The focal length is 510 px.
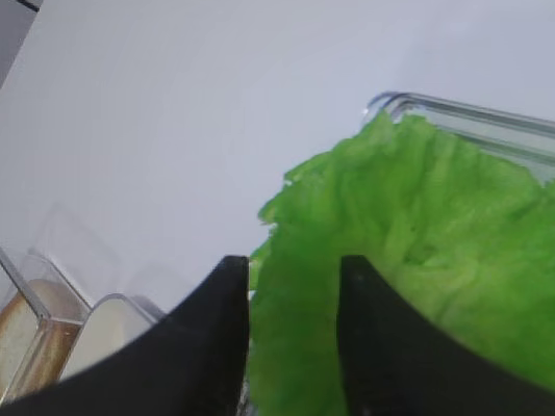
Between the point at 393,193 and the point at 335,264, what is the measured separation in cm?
3.0

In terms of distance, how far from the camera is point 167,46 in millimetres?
402

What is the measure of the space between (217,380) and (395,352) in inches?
1.15

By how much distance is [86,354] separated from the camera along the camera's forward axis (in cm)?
32.0

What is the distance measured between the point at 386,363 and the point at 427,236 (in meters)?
0.101

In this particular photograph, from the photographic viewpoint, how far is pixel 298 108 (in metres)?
0.290

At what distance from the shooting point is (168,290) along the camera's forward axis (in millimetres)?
319

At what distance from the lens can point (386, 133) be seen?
157 millimetres

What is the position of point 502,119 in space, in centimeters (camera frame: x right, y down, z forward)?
(9.3, -3.7, 20.8)

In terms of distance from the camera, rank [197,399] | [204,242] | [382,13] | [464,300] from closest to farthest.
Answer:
[197,399], [464,300], [382,13], [204,242]

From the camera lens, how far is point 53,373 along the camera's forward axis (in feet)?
1.095

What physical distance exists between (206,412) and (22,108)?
565 mm

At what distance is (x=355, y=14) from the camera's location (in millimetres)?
281

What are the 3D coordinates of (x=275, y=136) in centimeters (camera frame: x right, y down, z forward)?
(-0.1, -4.2, 29.6)

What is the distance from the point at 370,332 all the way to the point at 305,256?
0.064 meters

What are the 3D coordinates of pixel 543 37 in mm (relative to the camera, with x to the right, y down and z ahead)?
(111, -71, 209)

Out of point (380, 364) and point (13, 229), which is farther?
point (13, 229)

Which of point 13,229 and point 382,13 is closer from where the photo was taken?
point 382,13

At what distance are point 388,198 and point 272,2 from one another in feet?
0.728

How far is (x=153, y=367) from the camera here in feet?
0.231

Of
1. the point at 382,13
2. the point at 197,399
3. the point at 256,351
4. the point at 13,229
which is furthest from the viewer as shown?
the point at 13,229

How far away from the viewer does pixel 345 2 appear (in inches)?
11.39

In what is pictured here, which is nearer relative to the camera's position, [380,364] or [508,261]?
[380,364]
